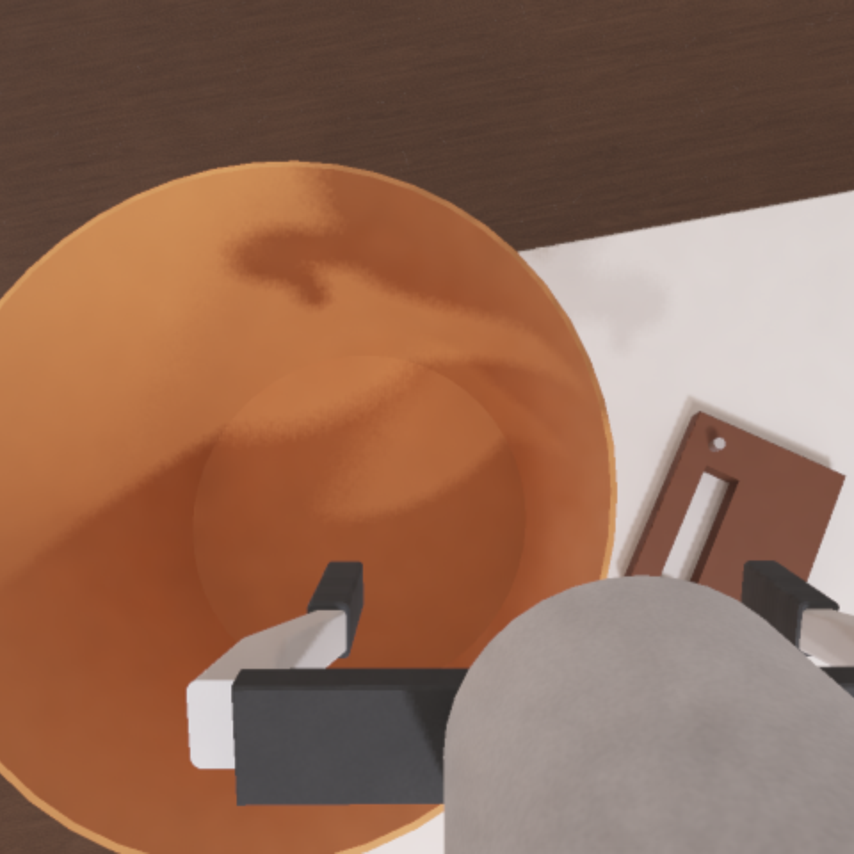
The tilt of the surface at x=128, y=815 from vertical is 0 degrees.
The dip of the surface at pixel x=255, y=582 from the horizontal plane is 0 degrees.
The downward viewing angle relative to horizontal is 77 degrees.
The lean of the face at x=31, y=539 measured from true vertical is 2 degrees.
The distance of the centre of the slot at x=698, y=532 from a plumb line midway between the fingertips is 100 mm.
